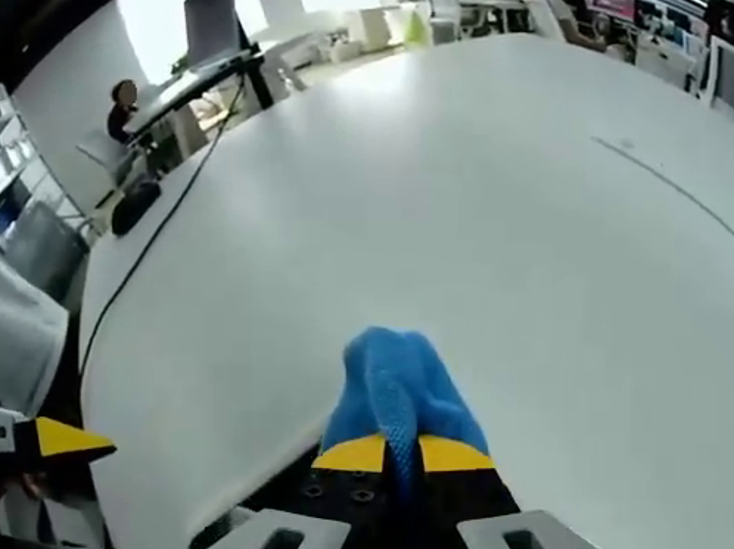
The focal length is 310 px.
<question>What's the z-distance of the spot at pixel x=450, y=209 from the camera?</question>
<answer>about 21.2 cm</answer>
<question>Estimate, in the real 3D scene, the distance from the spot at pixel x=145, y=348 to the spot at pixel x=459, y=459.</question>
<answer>about 24.8 cm</answer>
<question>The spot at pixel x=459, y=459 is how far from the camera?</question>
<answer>about 8.0 cm</answer>
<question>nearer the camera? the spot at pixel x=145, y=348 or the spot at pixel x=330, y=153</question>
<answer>the spot at pixel x=145, y=348</answer>
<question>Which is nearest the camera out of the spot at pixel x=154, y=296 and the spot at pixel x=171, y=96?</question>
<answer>the spot at pixel x=154, y=296</answer>
